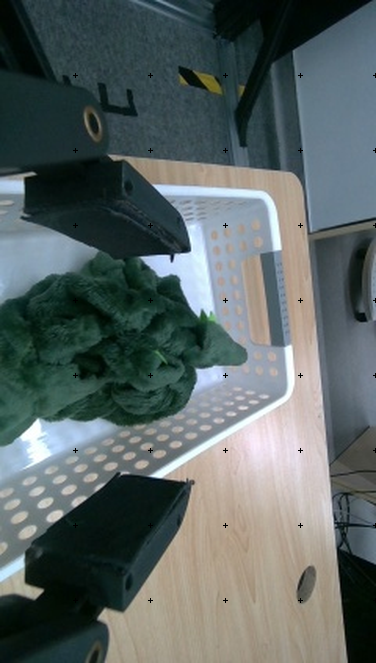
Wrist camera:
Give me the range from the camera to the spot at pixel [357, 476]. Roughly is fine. 60 in.
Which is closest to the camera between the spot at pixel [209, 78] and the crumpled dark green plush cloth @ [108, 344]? The crumpled dark green plush cloth @ [108, 344].
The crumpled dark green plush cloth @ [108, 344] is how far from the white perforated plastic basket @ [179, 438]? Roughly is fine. 4 in.
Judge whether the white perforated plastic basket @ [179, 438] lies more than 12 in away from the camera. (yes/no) No.
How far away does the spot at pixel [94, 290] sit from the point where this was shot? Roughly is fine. 6 in.
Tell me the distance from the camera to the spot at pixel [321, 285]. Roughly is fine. 60 in.
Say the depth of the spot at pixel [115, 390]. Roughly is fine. 9 in.
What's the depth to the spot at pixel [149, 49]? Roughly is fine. 38 in.
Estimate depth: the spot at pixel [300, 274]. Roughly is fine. 17 in.
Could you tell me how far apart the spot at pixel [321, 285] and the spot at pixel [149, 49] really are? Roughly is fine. 43 in.
